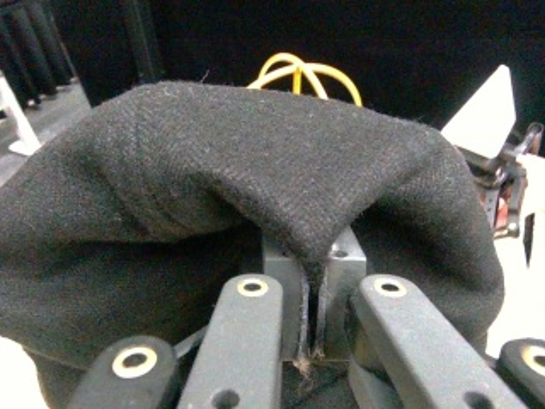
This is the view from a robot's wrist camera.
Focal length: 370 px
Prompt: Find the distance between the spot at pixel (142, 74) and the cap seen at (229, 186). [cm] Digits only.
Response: 177.3

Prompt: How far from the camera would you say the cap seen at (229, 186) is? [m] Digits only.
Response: 0.075

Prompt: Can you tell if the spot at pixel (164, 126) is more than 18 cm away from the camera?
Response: No

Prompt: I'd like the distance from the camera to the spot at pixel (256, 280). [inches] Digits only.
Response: 2.9

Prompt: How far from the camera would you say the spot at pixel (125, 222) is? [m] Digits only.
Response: 0.086

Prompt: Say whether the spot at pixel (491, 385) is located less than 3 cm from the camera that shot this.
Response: No

